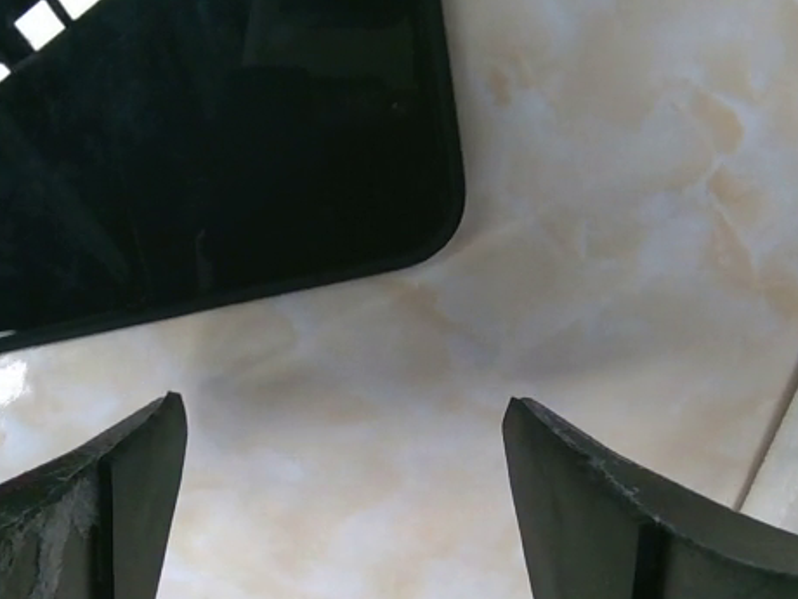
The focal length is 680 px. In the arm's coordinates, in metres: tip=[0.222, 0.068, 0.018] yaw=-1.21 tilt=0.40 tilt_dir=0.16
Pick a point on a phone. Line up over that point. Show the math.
Phone: pixel (94, 117)
Where the gripper would land: (342, 386)
Gap right in the image ~ -0.044 m
Gap up in the image ~ 0.064 m
Image right, in the arm's axes = (cos(yaw), sin(yaw)) = (cos(-1.21), sin(-1.21)) = (0.353, -0.936)
Image up, in the arm's axes = (-sin(yaw), cos(yaw)) = (0.936, 0.353)
Move = gap right * image right + gap up * image up = -0.044 * (0.353, -0.936) + 0.064 * (0.936, 0.353) = (0.044, 0.064) m
Target = tip + move = (0.222, 0.068) + (0.044, 0.064) = (0.266, 0.132) m
Distance to move = sqrt(0.044**2 + 0.064**2) = 0.078 m
Lined up before moving (within 0.02 m)? 0.078 >= 0.02, so no
